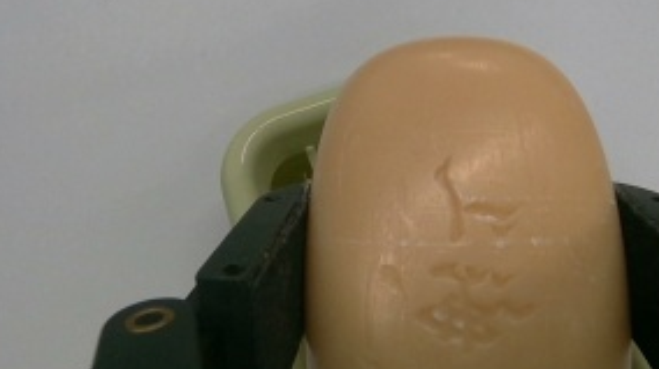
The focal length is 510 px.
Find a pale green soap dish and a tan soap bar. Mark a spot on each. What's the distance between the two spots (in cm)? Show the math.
Pale green soap dish: at (268, 163), depth: about 13.8 cm
Tan soap bar: at (469, 337), depth: about 7.0 cm
Gap in the image plane: about 5.4 cm
Depth gap = 13.8 - 7.0 = 6.8 cm
Distance = sqrt(gap in the image plane^2 + depth gap^2) = sqrt(5.4^2 + 6.8^2) = 8.7 cm
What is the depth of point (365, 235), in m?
0.076
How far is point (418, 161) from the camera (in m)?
0.079
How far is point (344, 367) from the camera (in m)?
0.073
